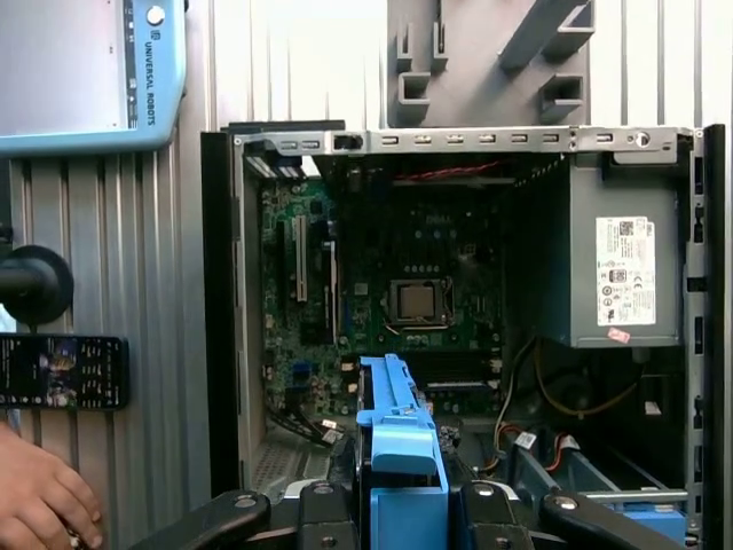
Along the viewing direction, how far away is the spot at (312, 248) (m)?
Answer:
0.458 m
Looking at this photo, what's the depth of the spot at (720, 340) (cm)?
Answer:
31.0 cm
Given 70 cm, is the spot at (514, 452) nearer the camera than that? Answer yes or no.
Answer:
yes
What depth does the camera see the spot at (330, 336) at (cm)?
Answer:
39.3 cm
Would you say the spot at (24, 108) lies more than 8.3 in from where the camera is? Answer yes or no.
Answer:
yes
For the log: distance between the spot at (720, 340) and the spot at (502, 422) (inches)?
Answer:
8.2 in
